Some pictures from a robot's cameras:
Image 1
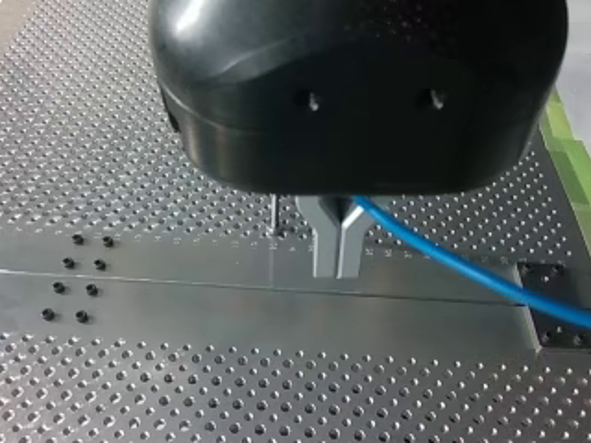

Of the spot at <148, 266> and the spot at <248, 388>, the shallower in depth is the spot at <248, 388>.
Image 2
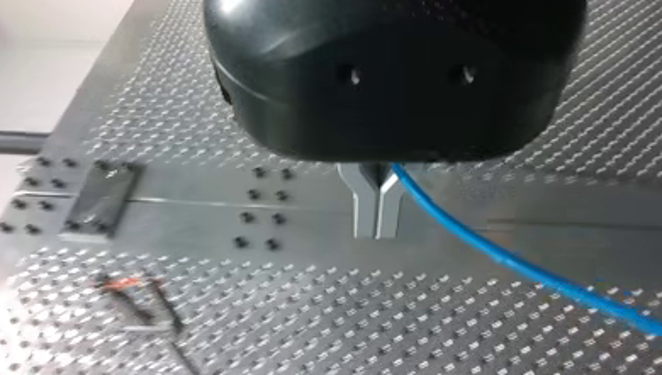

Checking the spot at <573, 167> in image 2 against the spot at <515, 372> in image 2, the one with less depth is the spot at <515, 372> in image 2.
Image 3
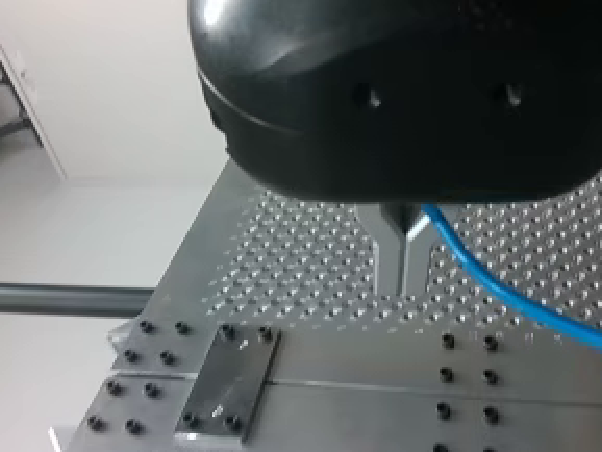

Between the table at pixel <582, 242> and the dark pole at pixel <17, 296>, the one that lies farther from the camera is the dark pole.
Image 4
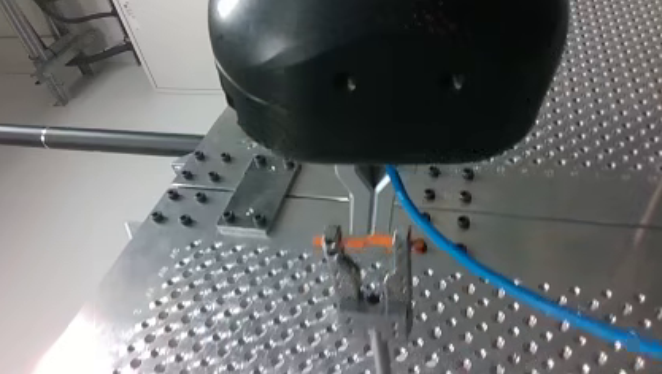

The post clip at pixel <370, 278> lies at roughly 36 centimetres from the camera.
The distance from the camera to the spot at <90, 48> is 221 centimetres.
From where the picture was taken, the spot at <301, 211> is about 43 centimetres away.
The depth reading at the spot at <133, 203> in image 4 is 158 centimetres.
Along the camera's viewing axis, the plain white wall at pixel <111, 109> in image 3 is 184 centimetres out.
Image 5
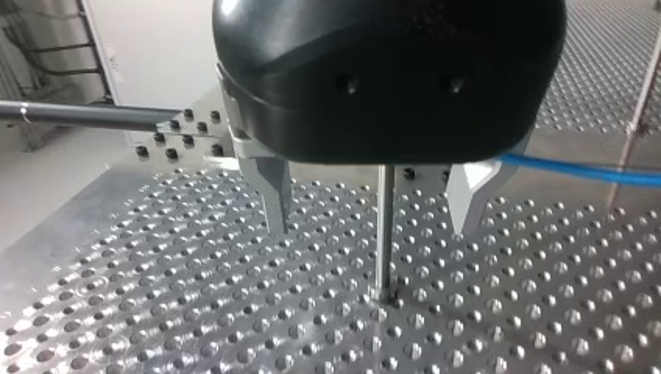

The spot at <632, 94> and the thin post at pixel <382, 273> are 42 centimetres apart.
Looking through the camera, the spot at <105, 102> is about 217 centimetres away.
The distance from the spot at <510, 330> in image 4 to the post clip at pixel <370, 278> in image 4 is 10 centimetres.
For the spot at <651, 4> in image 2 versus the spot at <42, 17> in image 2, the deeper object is the spot at <42, 17> in image 2.
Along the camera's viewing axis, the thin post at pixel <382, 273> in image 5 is 26 centimetres out.
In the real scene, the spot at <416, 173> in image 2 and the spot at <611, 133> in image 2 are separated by 22 centimetres, point to point.
